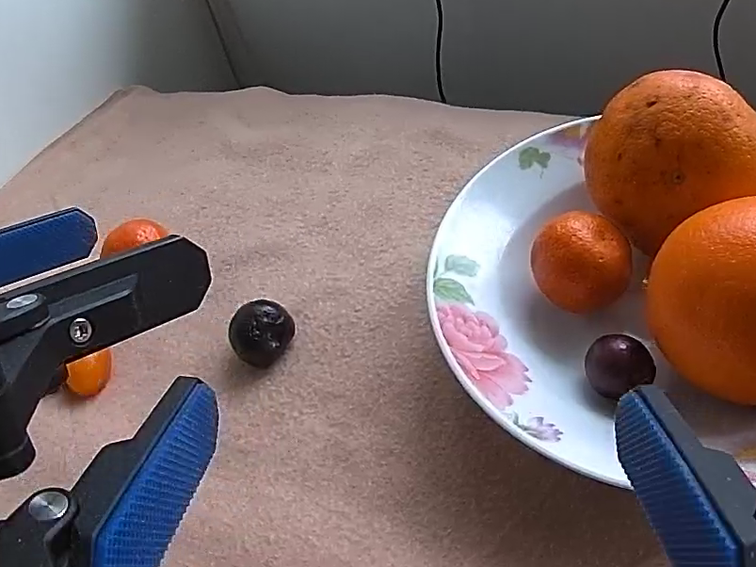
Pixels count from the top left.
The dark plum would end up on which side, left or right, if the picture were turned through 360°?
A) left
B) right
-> B
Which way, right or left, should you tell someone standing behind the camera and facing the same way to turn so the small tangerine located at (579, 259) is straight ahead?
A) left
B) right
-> B
